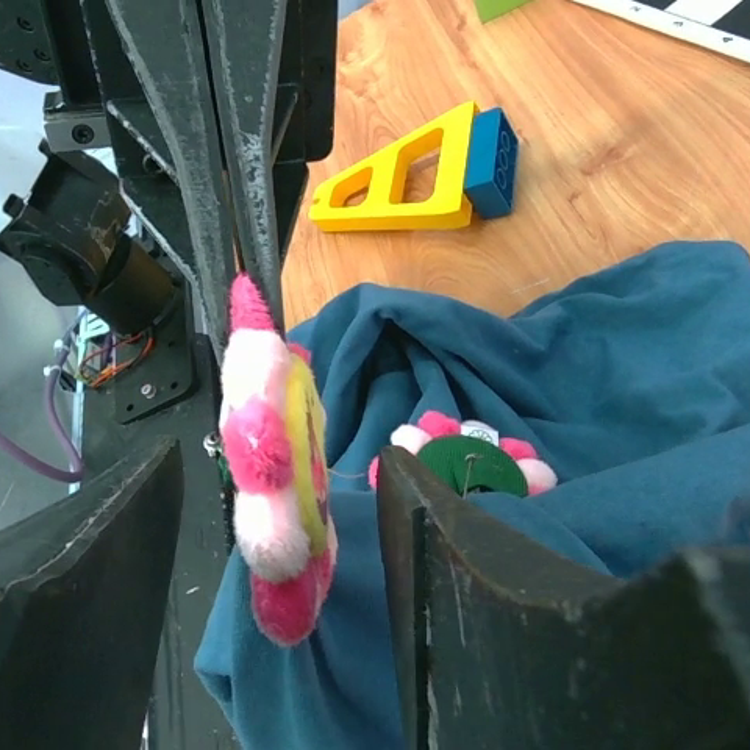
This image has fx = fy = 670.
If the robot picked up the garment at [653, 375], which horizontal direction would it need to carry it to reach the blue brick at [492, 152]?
left
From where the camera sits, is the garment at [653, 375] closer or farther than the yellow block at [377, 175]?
closer
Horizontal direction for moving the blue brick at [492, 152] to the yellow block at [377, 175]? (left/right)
left
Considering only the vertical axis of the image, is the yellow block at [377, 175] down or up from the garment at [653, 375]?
up
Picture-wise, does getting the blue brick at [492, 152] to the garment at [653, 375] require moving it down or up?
down
